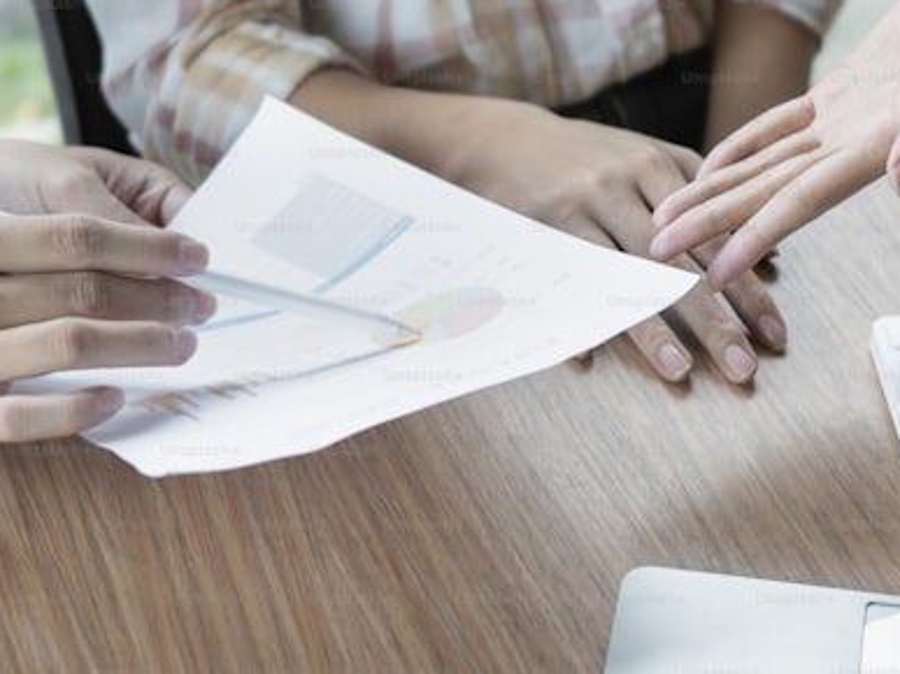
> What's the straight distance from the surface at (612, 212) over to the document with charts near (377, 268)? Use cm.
14.7 centimeters
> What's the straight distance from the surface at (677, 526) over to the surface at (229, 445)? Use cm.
15.2 centimeters
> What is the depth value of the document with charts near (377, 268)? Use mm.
986 millimeters
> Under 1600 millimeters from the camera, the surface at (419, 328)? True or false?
true
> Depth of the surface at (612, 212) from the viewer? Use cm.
109.8 centimeters
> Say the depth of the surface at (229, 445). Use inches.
35.8 inches
